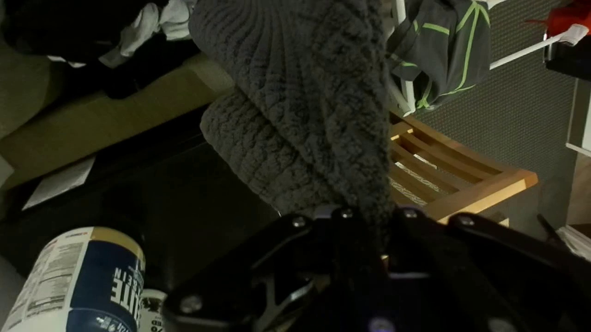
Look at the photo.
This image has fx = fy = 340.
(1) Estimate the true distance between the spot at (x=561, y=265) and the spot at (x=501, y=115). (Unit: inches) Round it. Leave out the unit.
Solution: 92
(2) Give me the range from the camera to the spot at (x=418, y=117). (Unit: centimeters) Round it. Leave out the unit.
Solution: 191
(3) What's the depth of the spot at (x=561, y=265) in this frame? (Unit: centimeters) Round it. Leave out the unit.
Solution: 10
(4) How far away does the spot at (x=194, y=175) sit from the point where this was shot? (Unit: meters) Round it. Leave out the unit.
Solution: 0.72
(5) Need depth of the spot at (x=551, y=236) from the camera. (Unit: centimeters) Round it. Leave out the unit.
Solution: 287
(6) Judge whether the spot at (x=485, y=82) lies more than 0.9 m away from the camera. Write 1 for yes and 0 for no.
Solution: 1
